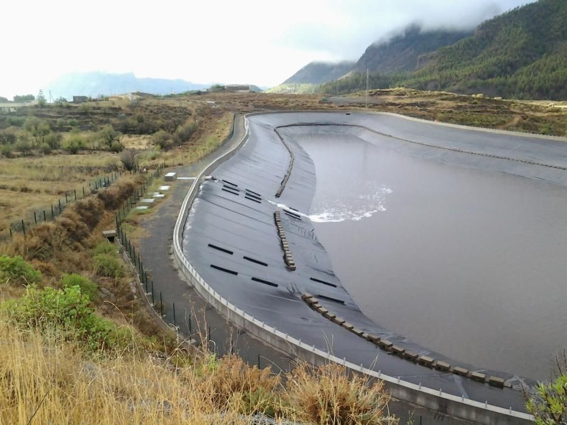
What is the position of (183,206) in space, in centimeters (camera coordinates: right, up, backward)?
(-451, 26, -2017)

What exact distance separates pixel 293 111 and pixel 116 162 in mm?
41337

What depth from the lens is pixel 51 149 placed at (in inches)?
1554

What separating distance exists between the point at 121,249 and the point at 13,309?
33.3 ft

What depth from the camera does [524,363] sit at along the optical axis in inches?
499

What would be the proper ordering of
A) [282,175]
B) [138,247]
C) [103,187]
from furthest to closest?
[282,175] → [103,187] → [138,247]

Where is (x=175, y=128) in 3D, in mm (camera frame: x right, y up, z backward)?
(-12758, 9983, -53250)

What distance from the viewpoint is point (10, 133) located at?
40.8 m

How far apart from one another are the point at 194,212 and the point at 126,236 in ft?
11.5

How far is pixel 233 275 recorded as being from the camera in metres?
15.1

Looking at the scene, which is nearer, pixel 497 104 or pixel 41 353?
pixel 41 353

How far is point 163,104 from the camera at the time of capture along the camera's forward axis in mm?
69500

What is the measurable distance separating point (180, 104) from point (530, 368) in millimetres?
67403

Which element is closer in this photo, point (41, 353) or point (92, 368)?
point (41, 353)

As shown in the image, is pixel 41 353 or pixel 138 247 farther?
pixel 138 247

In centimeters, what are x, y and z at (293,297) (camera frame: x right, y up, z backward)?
(34, -281, -1478)

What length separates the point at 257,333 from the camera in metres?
11.2

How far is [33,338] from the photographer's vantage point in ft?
13.4

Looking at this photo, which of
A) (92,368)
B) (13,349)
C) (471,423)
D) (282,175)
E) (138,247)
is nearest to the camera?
(13,349)

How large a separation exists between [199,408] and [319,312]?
10.8 meters

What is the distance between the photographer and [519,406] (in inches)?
375

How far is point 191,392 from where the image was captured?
3.57m

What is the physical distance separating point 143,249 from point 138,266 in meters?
1.76
